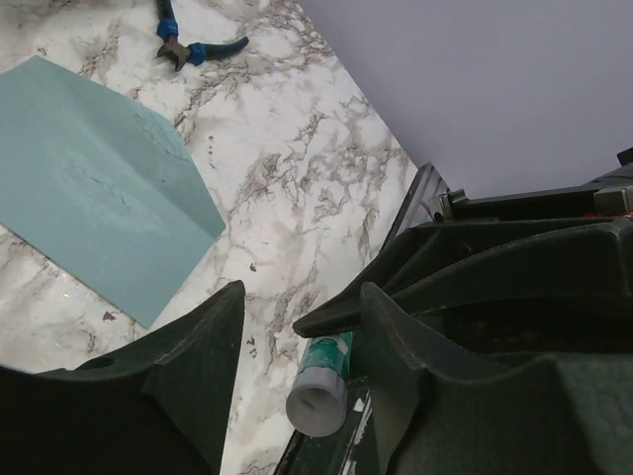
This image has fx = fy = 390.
Side to side, the width of the green-and-white glue stick is about 2 cm.
Physically, the green-and-white glue stick is about 4 cm in length.
In this image, the depth of the green-and-white glue stick is roughly 13 cm.
